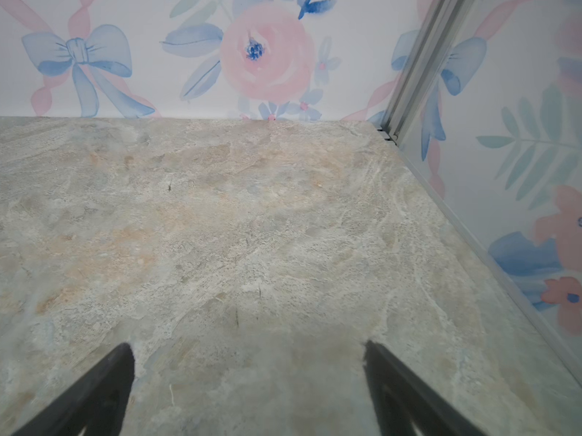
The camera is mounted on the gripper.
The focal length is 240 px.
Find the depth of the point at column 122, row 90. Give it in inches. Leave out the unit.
13.6
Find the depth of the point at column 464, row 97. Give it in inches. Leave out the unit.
14.7
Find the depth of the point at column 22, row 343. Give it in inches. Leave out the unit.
5.5
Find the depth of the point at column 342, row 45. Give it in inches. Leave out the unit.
15.1
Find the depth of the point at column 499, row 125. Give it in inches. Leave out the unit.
13.1
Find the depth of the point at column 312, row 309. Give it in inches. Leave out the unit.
7.9
